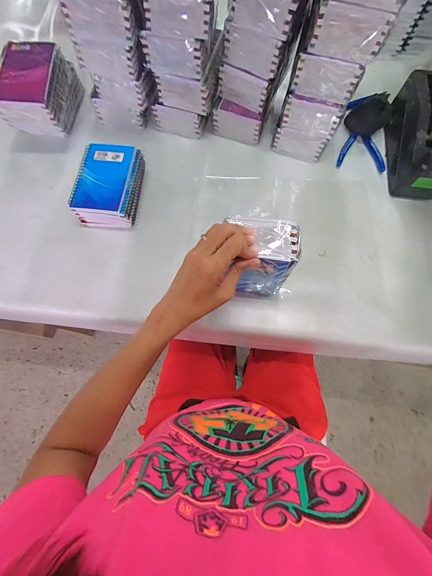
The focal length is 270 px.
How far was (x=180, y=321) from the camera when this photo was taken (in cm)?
32.8

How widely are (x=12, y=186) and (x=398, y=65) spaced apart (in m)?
0.80

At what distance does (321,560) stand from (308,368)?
432mm

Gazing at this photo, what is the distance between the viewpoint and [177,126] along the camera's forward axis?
523 mm

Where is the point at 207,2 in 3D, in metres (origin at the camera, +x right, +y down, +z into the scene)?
(-0.011, -0.367, 0.351)

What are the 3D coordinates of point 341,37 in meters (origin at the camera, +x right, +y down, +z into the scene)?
(0.161, -0.321, 0.349)

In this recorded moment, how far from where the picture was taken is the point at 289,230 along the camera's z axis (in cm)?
34.0

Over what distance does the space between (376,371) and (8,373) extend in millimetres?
1507

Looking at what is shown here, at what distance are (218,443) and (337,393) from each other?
1023mm

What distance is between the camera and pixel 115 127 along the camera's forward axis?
1.788 ft

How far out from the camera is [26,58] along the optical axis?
1.436 feet

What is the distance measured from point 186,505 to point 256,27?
0.57 meters

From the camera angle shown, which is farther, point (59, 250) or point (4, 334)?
point (4, 334)

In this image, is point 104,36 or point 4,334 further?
point 4,334

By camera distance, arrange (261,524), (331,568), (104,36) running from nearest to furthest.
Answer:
(331,568) < (261,524) < (104,36)

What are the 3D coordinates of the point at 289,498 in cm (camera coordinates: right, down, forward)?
(6.1, 17.3, 22.4)

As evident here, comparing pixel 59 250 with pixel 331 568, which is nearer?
pixel 331 568

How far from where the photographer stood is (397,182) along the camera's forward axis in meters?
0.48

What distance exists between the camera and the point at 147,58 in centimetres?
42.2

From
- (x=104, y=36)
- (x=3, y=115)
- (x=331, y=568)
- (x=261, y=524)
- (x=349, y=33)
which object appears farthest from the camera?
(x=3, y=115)

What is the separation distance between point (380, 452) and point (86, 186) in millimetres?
1291

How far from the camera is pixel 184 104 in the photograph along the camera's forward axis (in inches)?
18.94

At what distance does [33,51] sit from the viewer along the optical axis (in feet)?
1.46
